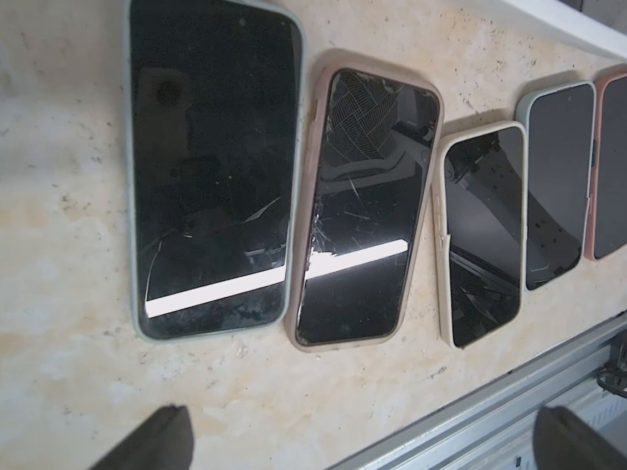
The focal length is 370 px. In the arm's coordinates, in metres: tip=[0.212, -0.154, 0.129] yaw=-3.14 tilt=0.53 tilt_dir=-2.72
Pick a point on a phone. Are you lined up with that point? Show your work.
Phone: pixel (554, 112)
Spot straight below the gripper: (246, 257)
Gap right in the picture: about 0.220 m
Gap up in the picture: about 0.065 m
Picture right, in the arm's axes = (cos(yaw), sin(yaw)) = (cos(-3.14), sin(-3.14)) = (-1.000, -0.002)
Picture up, in the arm's axes = (-sin(yaw), cos(yaw)) = (0.002, -1.000)
Move = gap right * picture right + gap up * picture up = 0.220 * (-1.000, -0.002) + 0.065 * (0.002, -1.000) = (-0.220, -0.065) m
Goal = tip + move = (0.212, -0.154) + (-0.220, -0.065) = (-0.008, -0.219) m
Distance to move = sqrt((-0.220)^2 + (-0.065)^2) = 0.229 m
Lined up (within 0.02 m)? 0.229 >= 0.02, so no
